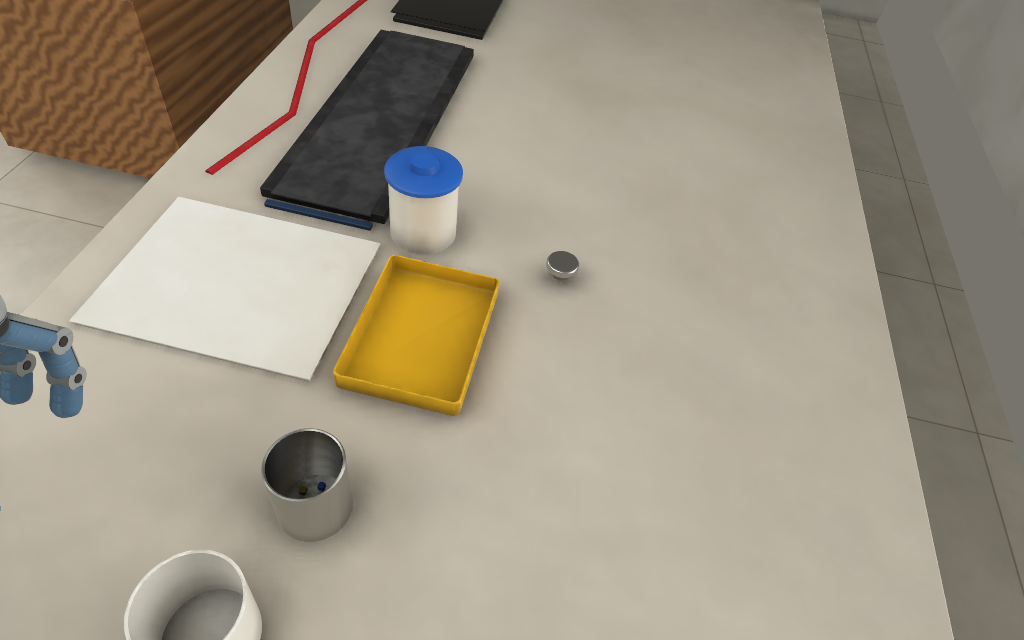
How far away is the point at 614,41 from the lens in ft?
4.940

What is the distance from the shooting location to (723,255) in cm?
107.3

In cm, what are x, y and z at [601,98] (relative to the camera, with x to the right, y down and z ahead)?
(17.8, -44.2, 134.3)

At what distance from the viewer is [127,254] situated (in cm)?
93.2

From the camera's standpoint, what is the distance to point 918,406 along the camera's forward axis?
1.910 metres

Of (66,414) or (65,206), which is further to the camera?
(65,206)

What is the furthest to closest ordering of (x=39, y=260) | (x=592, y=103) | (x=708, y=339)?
1. (x=39, y=260)
2. (x=592, y=103)
3. (x=708, y=339)

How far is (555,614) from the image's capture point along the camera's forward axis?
2.248ft

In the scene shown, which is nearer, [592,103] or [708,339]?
[708,339]

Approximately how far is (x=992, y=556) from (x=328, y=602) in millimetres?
1678

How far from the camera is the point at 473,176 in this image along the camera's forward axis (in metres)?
1.137

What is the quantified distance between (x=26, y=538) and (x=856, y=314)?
108.9 cm

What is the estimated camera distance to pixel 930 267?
231.7cm

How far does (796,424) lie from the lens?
34.34 inches

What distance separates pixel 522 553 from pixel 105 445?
47.9 centimetres

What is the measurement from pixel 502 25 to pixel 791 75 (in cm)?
65.0

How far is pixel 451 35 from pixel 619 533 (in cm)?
112.5

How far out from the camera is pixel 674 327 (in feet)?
3.151

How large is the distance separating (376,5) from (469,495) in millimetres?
1189

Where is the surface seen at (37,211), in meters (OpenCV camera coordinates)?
(-1.438, -0.329, 2.040)

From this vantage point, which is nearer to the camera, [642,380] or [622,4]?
[642,380]

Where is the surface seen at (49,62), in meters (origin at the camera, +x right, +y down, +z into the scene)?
(-1.280, -0.713, 1.864)

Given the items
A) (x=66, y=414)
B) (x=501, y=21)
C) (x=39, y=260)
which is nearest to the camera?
(x=66, y=414)
